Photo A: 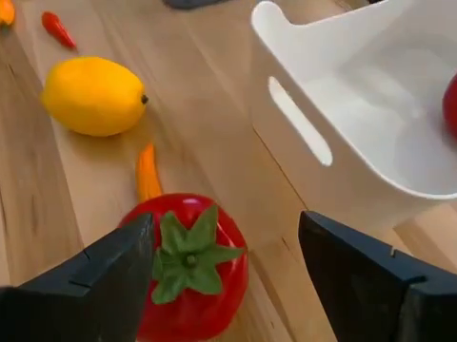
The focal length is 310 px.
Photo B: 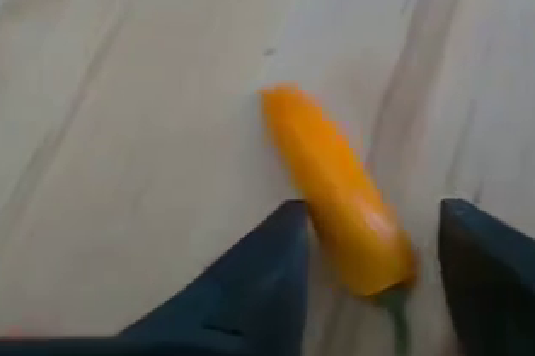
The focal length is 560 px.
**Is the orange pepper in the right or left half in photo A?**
left

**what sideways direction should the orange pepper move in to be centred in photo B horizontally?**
left

